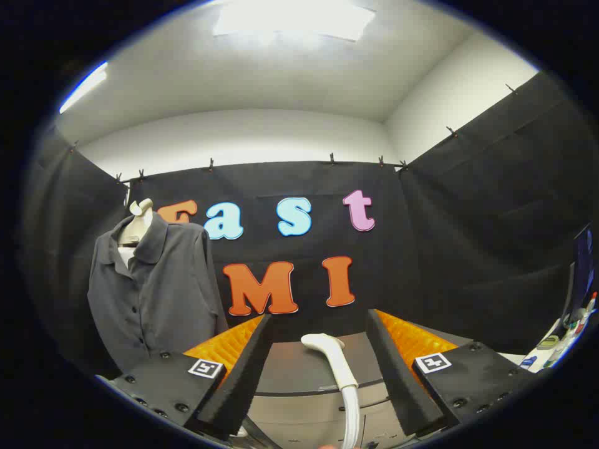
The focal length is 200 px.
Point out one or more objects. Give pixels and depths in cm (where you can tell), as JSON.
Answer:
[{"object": "pale mannequin bust", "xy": [138, 228]}, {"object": "white hose", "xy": [352, 414]}, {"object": "grey worktop", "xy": [294, 368], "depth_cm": 34.2}]

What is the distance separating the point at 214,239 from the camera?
3.595 feet

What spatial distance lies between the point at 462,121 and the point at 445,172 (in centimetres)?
83.5

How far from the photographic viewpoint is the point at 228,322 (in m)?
0.937

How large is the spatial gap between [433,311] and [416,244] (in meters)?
0.556

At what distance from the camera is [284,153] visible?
1.979 metres

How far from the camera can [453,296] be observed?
0.906m

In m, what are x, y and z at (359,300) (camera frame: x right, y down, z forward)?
(0.345, 0.512, 1.080)

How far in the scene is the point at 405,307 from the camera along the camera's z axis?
1081 mm

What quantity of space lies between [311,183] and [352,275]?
2.391ft

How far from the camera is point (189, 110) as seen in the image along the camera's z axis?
2.020 meters

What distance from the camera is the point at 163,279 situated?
37.4 centimetres

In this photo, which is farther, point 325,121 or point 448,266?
point 325,121

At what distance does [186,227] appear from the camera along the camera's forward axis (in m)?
0.459

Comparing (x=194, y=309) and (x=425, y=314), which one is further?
(x=425, y=314)

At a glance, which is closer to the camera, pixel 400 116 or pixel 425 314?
pixel 425 314

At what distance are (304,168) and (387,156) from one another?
1392mm

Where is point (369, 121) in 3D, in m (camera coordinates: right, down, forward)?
(0.944, -1.690, 2.420)
